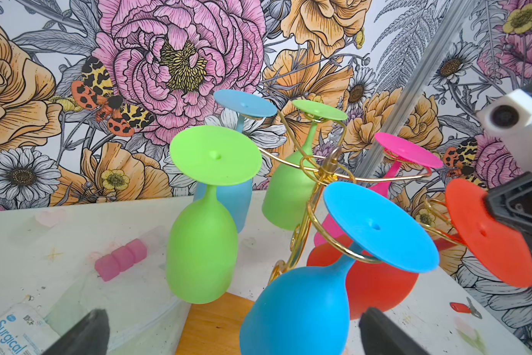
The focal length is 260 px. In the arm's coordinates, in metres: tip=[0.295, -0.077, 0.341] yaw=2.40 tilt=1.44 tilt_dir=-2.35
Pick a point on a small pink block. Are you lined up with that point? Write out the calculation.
Small pink block: pixel (107, 266)
Where the gripper would land, going straight down: below the picture
Error right in the picture ≈ -0.151 m
Error up in the picture ≈ 0.247 m
Picture right, in the arm's axes = (cos(yaw), sin(yaw)) = (cos(2.40), sin(2.40)) = (-0.737, 0.675)
Picture up, in the arm's axes = (-sin(yaw), cos(yaw)) = (-0.675, -0.737)
Move = error right · picture right + error up · picture up = -0.151 · (-0.737, 0.675) + 0.247 · (-0.675, -0.737) = (-0.055, -0.284) m
Target = tip + move = (0.295, -0.077) + (-0.055, -0.284) = (0.240, -0.361) m
Distance to move = √((-0.055)² + (-0.284)²) = 0.289 m
Lined up (within 0.02 m)? 0.289 ≥ 0.02, so no
